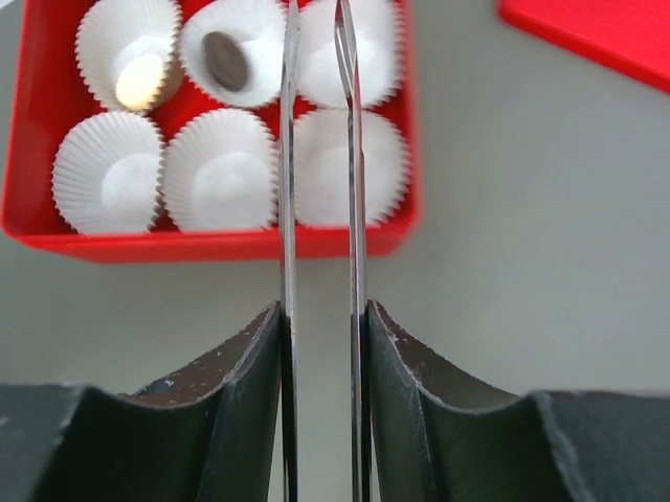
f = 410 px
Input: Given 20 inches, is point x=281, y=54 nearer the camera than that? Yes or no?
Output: Yes.
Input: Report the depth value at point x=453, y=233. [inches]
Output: 9.8
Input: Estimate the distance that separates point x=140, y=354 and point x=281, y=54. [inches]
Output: 8.1
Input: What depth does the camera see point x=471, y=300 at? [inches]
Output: 9.5
